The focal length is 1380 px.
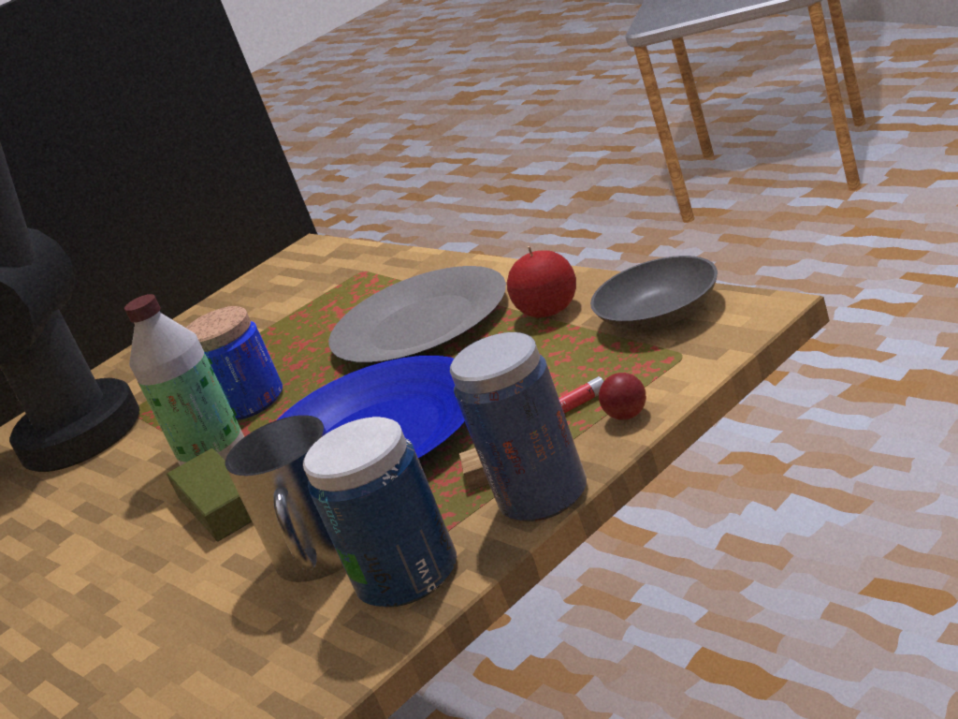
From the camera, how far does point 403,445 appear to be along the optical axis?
1005 millimetres

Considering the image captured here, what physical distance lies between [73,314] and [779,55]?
2.871 metres

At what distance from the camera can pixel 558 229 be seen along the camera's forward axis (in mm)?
3425

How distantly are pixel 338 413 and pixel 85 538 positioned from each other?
263 millimetres

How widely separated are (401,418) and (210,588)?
0.809 feet

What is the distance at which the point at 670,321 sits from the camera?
1.258m

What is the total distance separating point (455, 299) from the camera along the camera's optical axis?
1489mm

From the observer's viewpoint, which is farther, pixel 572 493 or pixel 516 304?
pixel 516 304

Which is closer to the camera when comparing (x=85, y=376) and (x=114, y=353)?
(x=85, y=376)

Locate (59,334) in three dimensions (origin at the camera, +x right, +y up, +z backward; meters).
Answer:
(-0.435, 0.026, -1.434)

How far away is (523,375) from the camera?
3.347 ft

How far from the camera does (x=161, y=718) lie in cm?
100.9

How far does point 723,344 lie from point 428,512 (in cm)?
34.9

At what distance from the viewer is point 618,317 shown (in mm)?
1316

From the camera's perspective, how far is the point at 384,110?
4.937m

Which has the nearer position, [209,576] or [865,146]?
[209,576]

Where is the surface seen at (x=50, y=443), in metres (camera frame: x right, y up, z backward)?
(-0.443, -0.087, -1.431)
